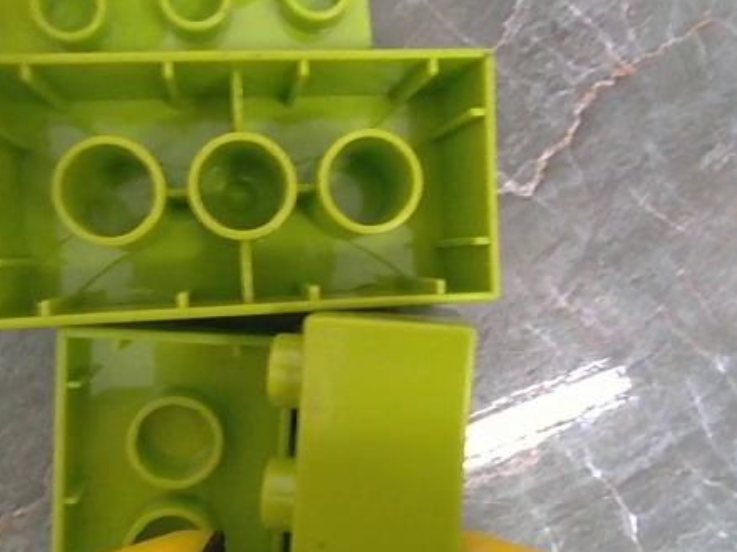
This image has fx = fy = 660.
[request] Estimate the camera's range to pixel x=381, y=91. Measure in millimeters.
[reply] 100 mm.
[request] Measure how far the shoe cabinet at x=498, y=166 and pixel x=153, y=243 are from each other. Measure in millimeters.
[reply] Not found.
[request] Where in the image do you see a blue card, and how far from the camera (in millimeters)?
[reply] No blue card in this image.
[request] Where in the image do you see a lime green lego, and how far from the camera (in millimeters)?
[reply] x=382, y=485, 72 mm
